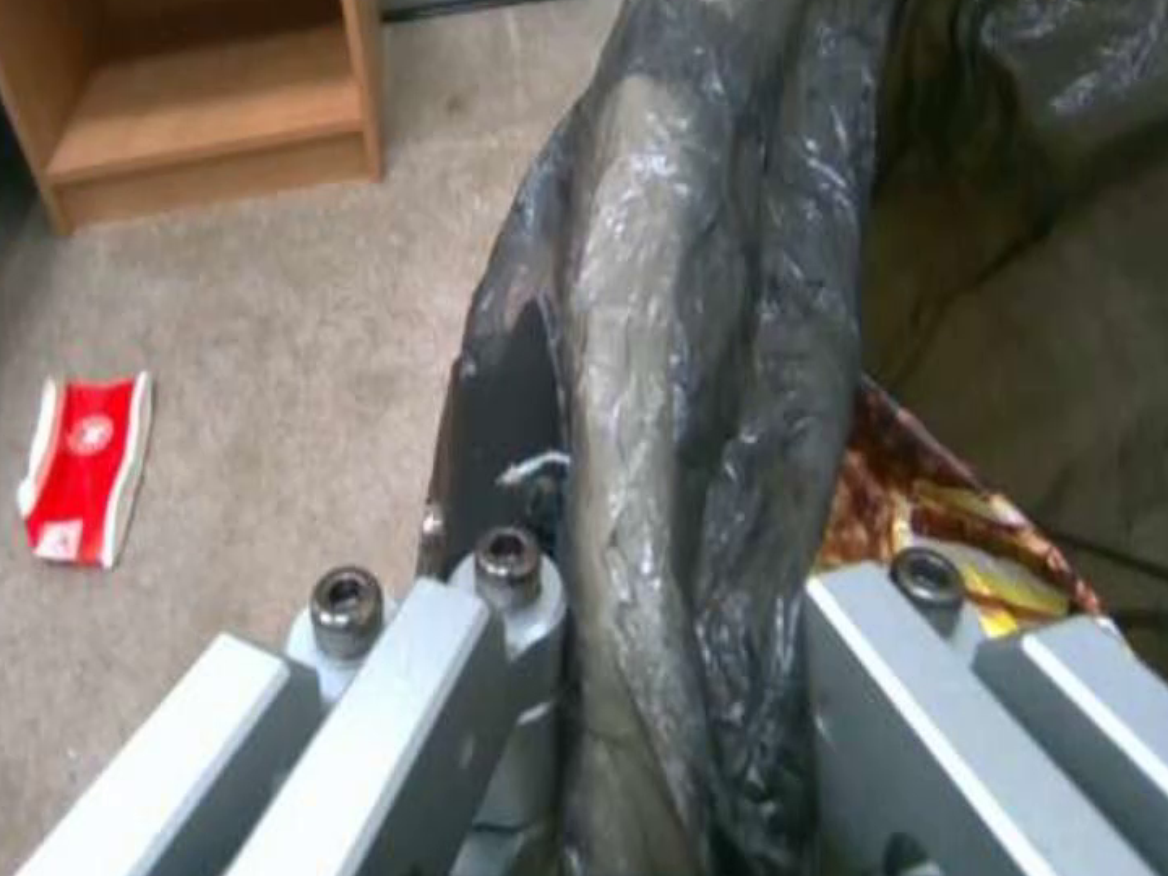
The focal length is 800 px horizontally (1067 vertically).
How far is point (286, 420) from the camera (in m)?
0.738
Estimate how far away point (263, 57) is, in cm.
100.4
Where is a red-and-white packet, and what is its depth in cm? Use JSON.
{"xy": [90, 435], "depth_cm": 73.1}
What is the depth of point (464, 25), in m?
1.137
